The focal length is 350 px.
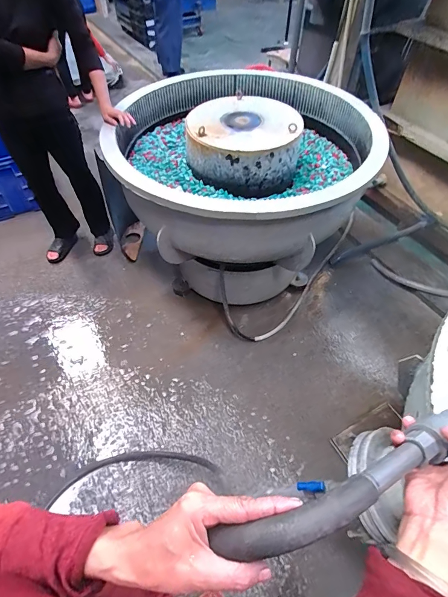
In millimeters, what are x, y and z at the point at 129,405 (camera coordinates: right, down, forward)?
(-392, 444, 1441)

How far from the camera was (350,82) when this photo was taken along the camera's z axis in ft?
6.96

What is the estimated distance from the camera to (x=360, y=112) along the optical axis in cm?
142.5

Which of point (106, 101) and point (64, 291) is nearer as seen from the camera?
point (106, 101)

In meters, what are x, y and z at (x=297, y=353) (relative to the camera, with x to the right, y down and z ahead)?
(0.337, 0.254, 1.596)

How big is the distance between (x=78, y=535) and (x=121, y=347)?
1.37 metres

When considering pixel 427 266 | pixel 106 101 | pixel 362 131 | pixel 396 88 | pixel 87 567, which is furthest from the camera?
pixel 396 88

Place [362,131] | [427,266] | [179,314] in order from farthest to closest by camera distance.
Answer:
[427,266] → [179,314] → [362,131]

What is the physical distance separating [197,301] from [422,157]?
5.202 ft

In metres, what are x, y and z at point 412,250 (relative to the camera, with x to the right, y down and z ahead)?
(1.092, -0.279, 2.020)

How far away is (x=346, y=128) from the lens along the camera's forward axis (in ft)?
5.06

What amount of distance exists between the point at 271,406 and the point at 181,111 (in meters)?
1.42

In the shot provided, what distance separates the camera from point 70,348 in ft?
5.22

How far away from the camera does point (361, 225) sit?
2.10m

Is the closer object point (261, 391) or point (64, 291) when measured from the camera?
point (261, 391)

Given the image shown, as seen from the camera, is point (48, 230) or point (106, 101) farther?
point (48, 230)

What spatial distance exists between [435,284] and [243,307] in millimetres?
1003

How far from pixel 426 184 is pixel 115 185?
1825 millimetres

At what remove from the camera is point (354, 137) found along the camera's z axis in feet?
4.96

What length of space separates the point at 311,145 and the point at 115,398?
4.697 feet

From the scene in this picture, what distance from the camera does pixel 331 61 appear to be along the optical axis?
6.834 feet

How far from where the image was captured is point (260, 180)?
1306mm

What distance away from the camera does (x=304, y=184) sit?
142.9 centimetres
